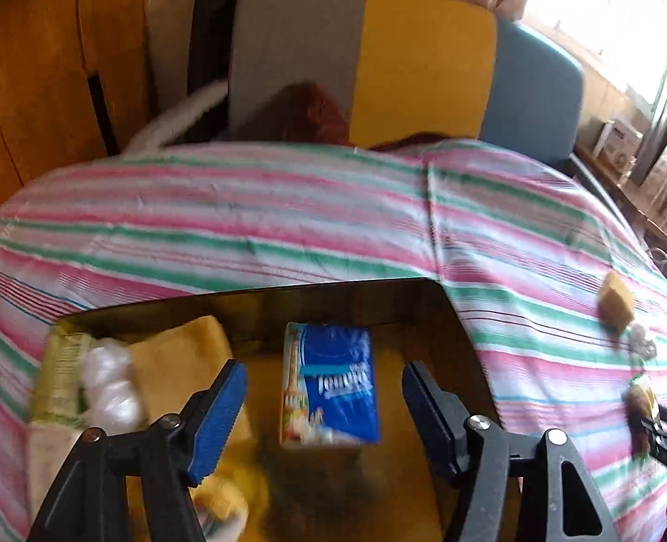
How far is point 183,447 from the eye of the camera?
6.3 centimetres

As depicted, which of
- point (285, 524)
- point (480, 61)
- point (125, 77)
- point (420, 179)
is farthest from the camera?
point (125, 77)

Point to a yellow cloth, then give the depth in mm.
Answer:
(180,362), 133 mm

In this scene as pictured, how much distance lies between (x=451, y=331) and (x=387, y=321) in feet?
0.158

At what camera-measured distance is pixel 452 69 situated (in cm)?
60.3

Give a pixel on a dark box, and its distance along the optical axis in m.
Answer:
[443,303], 0.166 m

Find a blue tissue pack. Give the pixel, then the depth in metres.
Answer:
(335, 381), 0.146 metres

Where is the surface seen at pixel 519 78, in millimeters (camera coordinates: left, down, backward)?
(-543, -567, -571)

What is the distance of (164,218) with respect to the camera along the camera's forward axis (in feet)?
0.873

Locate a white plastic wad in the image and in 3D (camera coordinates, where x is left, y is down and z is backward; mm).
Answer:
[109, 386], at (125, 63, -116)

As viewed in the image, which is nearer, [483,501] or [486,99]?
[483,501]

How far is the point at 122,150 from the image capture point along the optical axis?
803 mm

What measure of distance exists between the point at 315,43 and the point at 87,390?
86.4 centimetres

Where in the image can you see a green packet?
(60,371)

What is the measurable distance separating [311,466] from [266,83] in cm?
88.0

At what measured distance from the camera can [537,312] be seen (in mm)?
231

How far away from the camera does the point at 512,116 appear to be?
647 mm

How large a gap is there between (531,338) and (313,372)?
0.644ft

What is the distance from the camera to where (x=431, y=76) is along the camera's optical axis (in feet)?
2.065

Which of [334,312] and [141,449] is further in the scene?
[334,312]

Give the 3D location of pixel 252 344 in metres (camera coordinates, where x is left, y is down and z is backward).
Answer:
(0.055, 0.050, -0.187)

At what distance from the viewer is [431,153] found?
387 mm
